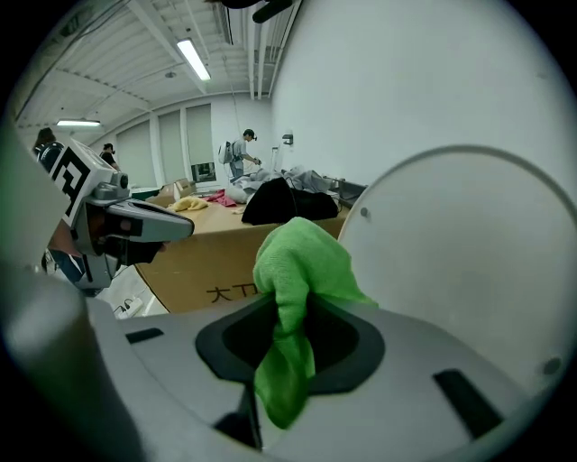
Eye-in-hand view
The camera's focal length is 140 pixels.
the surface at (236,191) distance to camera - 51.8 cm
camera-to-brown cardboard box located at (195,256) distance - 30.0 cm
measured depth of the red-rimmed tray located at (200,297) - red-rimmed tray not found
